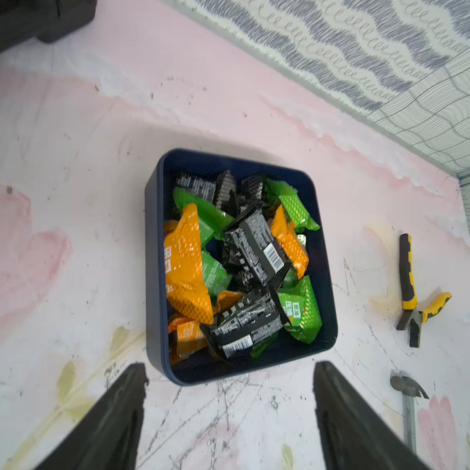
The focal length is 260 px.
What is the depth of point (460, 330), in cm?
50.5
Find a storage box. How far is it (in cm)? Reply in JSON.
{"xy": [187, 159], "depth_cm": 25.3}
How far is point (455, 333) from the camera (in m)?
0.49
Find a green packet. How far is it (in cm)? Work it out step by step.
Pixel: (281, 191)
Opposite edges: (266, 178), (314, 230)
Size in pixels = √((314 − 266)² + (230 − 178)²) = 71 px
Physical size ≈ 7.6 cm
Depth = focal length × physical size ÷ size in pixels = 260 × 7.6 ÷ 71 = 27.8 cm
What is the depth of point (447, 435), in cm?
41.3
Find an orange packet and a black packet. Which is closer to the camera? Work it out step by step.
Orange packet: pixel (283, 232), depth ≈ 27.5 cm
Black packet: pixel (247, 234), depth ≈ 24.8 cm
Depths: 24.8 < 27.5
Answer: black packet
